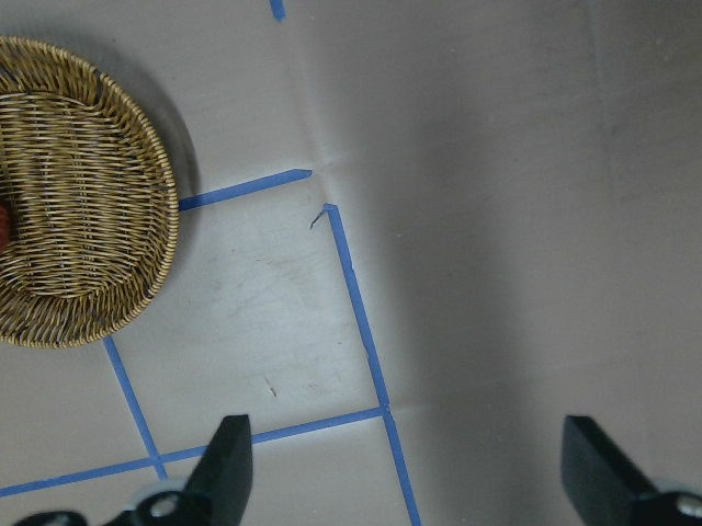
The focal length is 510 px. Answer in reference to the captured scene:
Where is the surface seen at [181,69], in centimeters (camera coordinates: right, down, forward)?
(-14.6, -15.8, 41.9)

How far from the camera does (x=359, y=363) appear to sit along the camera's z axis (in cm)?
48.9

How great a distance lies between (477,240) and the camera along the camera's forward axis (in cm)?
45.4

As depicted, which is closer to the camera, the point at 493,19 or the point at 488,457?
the point at 493,19

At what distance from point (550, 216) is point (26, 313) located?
473 millimetres

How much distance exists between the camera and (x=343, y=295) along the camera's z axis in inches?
18.52

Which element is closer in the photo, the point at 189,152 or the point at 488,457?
the point at 189,152

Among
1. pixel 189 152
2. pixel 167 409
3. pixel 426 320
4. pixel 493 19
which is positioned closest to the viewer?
pixel 493 19

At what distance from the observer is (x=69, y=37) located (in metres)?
0.413

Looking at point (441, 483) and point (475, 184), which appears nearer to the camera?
point (475, 184)

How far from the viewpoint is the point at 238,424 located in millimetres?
129

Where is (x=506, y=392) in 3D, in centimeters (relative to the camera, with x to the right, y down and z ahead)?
(14.1, 12.6, 49.5)

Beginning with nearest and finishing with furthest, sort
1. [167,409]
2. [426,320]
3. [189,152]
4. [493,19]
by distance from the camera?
[493,19] → [189,152] → [426,320] → [167,409]

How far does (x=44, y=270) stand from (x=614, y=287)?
20.30 inches

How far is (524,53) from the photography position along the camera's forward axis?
0.411 m

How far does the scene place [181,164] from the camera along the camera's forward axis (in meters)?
0.440

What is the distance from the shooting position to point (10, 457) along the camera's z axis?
1.726 feet

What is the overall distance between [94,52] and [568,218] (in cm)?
42.1

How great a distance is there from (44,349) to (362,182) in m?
0.314

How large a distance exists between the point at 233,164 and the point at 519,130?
24.3 cm

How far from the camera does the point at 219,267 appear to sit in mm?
465

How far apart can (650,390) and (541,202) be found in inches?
8.68

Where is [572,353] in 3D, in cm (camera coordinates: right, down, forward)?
(19.9, 8.6, 48.3)
